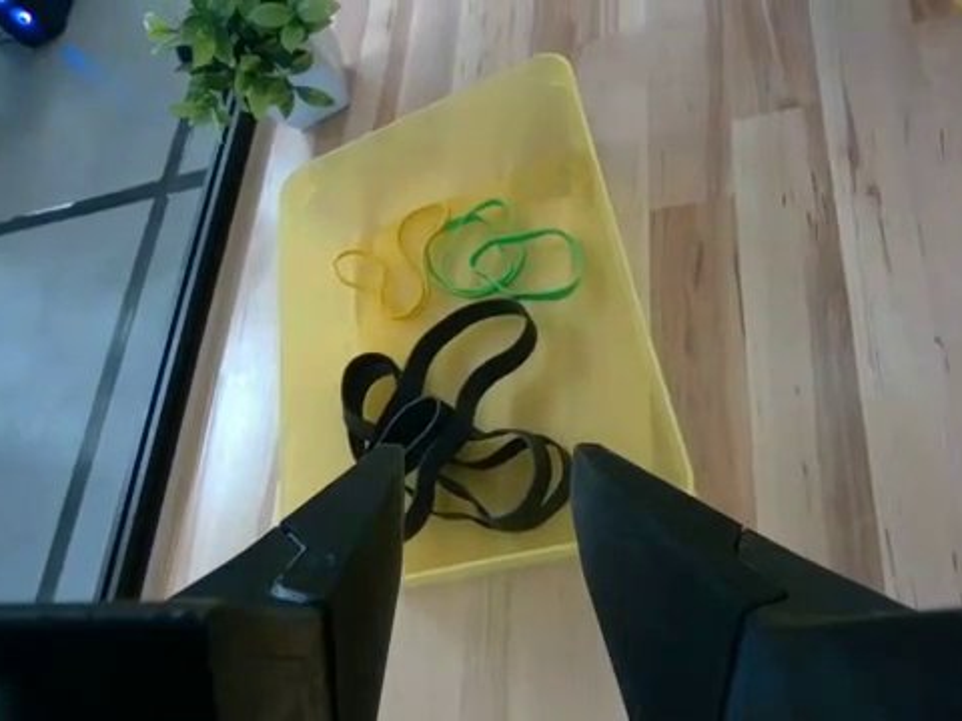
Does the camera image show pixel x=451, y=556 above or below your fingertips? below
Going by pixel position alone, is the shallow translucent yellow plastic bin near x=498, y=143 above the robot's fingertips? yes
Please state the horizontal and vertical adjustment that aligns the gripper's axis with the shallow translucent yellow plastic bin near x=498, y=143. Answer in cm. 2.2 centimeters right / 4.9 centimeters up
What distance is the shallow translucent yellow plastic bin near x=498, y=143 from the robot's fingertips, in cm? 32.1 centimeters
